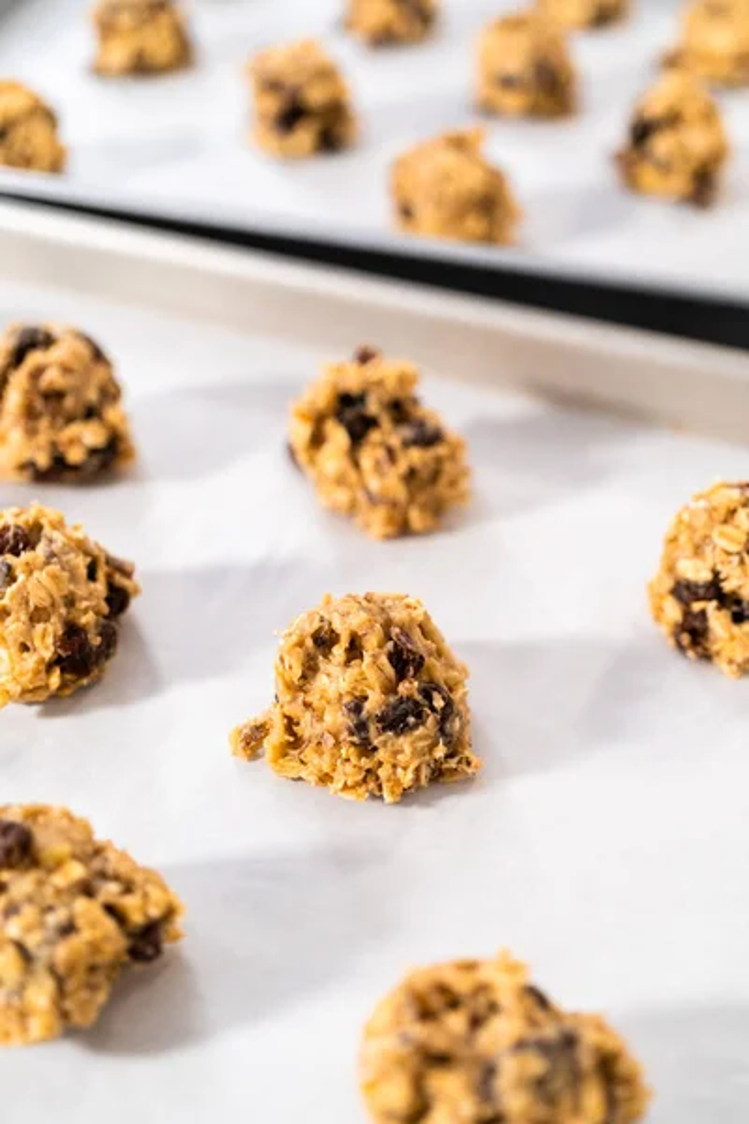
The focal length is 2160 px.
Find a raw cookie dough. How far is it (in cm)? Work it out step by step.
Pixel: (491, 1055)
Edge pixels: (364, 1033), (641, 1078)
Size in pixels = sqrt((641 - 364)^2 + (1078 - 1033)^2) = 281 px
Real size ≈ 4.3 cm
Depth = focal length * real size / size in pixels = 2160 * 4.3 / 281 = 33.1 cm
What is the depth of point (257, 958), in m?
0.374
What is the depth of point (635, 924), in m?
0.380
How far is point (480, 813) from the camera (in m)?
0.399
